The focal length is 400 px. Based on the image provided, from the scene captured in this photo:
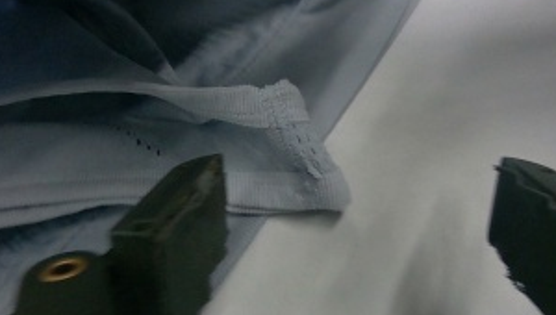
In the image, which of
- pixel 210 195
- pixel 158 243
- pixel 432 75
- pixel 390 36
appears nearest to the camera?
pixel 158 243

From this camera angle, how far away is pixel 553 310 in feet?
0.23

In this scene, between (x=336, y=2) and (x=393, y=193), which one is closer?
(x=393, y=193)

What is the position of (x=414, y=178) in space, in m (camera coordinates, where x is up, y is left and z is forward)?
(-0.009, -0.055, 0.156)

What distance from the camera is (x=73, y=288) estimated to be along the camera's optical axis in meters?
0.06

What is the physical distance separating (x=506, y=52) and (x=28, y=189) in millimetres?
210

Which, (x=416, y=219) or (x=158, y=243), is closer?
(x=158, y=243)

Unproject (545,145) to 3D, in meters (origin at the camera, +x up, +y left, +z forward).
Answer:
(0.005, -0.109, 0.152)

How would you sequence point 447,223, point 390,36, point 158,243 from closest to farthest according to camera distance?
1. point 158,243
2. point 447,223
3. point 390,36

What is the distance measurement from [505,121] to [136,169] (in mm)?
154

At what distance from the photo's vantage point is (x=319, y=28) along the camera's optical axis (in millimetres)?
221

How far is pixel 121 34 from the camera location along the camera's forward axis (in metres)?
0.20

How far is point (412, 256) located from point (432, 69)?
0.10 metres

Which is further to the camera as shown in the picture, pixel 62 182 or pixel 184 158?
pixel 184 158

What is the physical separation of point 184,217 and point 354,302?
0.08 m

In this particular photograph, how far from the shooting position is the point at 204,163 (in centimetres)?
9.6

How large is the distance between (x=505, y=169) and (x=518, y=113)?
3.73 inches

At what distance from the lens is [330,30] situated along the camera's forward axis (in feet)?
0.73

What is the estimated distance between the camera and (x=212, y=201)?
0.295 ft

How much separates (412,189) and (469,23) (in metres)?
0.11

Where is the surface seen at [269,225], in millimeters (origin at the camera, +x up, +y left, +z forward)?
(-26, 3, 157)

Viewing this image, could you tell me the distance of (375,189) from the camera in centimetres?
15.7

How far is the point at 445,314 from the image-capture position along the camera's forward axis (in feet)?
0.40
